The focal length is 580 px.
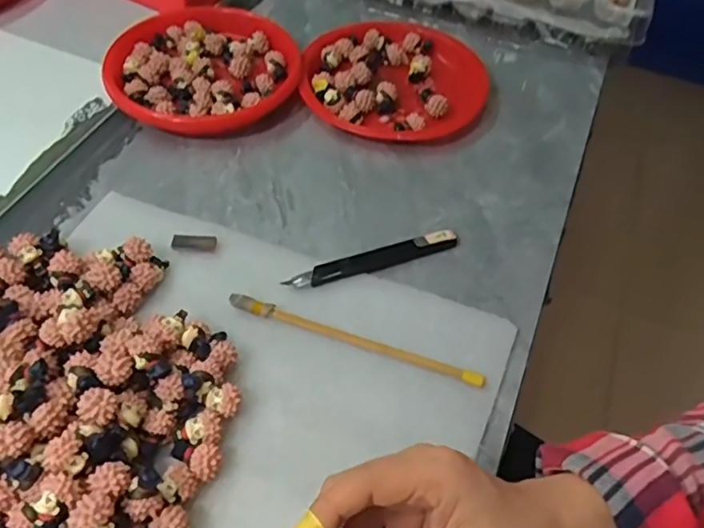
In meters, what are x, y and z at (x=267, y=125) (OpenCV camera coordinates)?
(-0.080, -0.132, 0.550)

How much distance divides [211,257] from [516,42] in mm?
446

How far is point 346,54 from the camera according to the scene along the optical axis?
619 millimetres

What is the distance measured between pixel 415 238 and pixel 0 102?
438 mm

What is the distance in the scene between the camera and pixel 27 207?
481mm

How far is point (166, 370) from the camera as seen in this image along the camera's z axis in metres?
0.36

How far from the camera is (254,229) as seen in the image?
47.1cm

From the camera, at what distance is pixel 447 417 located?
37.3cm

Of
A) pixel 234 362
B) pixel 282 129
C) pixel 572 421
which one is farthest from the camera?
pixel 572 421

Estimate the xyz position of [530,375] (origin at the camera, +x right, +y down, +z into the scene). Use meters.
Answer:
(0.480, 0.300, 1.557)

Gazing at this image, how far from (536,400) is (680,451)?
141.9cm

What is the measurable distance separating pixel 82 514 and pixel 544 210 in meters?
0.40

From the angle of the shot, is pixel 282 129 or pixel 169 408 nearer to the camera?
pixel 169 408

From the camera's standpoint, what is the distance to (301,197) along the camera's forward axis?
1.640 ft

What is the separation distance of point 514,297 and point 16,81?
0.53 meters

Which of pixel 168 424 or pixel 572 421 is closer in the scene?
pixel 168 424

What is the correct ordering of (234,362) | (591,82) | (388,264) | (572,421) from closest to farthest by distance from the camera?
(234,362), (388,264), (591,82), (572,421)

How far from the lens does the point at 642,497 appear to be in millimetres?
287

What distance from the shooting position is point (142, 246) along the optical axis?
428 mm

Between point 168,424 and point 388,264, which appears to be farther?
point 388,264

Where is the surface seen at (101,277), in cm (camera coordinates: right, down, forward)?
(-17.1, 0.9, 39.5)

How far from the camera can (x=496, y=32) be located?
67.6cm

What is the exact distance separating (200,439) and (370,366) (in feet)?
0.39
